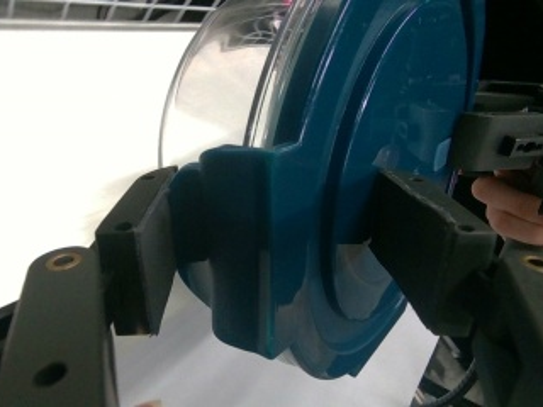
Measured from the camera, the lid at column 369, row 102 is 0.10 m away.
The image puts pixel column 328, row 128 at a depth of 0.09 m.
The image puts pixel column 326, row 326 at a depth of 0.12 m.
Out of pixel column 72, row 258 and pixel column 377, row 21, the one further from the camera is pixel column 377, row 21.
